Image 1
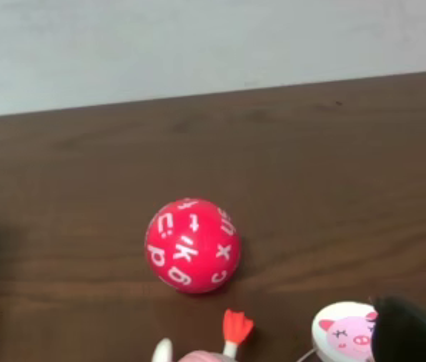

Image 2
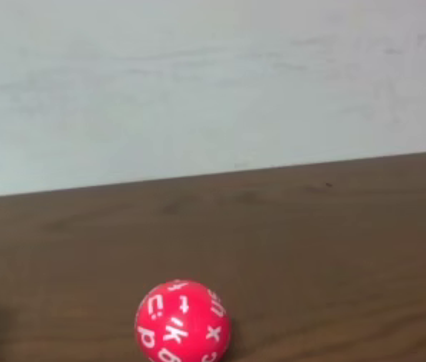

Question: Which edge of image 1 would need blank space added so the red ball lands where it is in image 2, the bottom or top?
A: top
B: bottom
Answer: A

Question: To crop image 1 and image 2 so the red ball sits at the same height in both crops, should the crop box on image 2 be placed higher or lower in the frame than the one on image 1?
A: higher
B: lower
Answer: B

